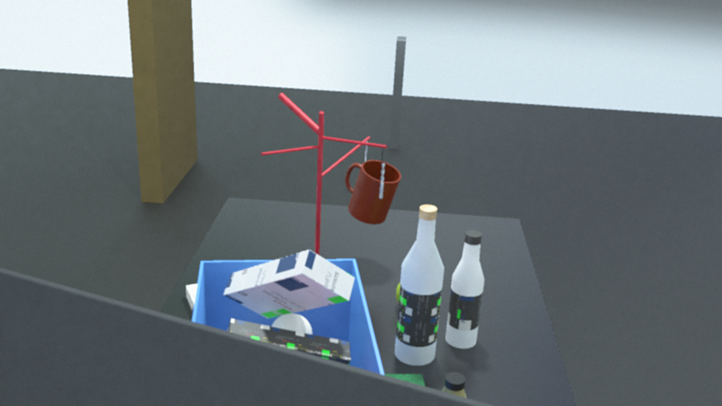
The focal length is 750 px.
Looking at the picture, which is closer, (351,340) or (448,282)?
(351,340)

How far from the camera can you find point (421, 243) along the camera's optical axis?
4.320ft

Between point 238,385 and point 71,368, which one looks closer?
point 238,385

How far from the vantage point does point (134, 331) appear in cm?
67.8

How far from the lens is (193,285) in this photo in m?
1.560

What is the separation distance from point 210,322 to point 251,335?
269 millimetres

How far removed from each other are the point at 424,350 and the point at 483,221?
0.691m

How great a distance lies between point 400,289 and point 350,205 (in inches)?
13.84

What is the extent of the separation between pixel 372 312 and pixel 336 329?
222 mm

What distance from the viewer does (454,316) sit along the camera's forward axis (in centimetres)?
143.1

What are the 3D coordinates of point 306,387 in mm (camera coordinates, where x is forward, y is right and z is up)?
(625, -45, -154)

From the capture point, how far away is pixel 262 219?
1942mm

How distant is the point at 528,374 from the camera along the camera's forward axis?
1.382 m

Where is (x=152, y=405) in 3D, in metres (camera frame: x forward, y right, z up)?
(0.704, -0.195, -0.190)

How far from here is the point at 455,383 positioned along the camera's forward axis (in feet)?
3.658

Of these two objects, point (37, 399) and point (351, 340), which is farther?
point (351, 340)

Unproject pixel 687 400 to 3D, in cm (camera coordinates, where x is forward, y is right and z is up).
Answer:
(241.9, 105.1, -63.6)

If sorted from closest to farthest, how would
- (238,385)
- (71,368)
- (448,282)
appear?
(238,385) → (71,368) → (448,282)

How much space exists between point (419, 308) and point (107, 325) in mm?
738

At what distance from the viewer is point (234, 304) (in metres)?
1.293

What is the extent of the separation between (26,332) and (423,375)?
31.01 inches

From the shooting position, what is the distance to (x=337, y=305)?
1.319m

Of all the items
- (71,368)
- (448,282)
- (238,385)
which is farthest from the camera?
(448,282)
